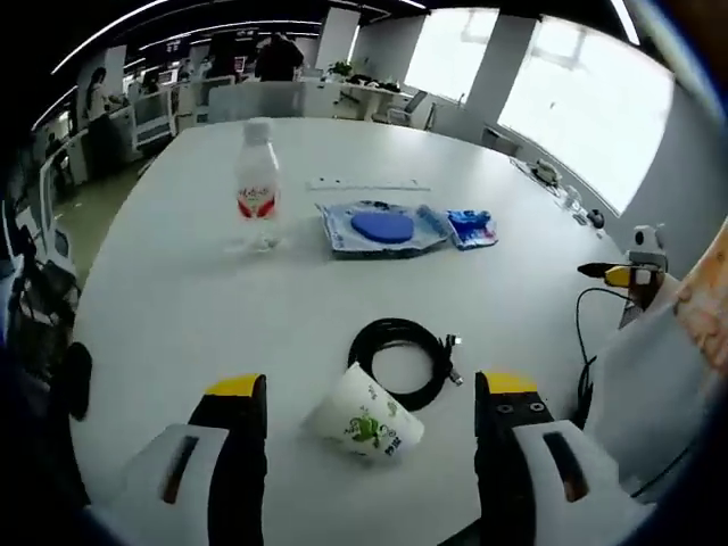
(1) In this picture, how far from the camera is the spot at (518, 410) in millimeters? Digits only.
Solution: 68
(2) Work out how far the spot at (460, 317) is from the camera's viewpoint. Use millimeters. Digits only.
Solution: 305
(3) Between the spot at (564, 275) and the spot at (519, 133), which is nearer the lens?
Solution: spot at (564, 275)
(4) Which has more distance from the camera: the spot at (347, 363) or the spot at (430, 133)?
Solution: spot at (430, 133)
(5) Would you say the spot at (439, 446) sits under 100 millimetres away from the camera? Return a boolean.
Solution: False
(6) What is the Euclidean distance between the spot at (518, 410) and the spot at (439, 446) in millimeters? Digits only.
Solution: 172
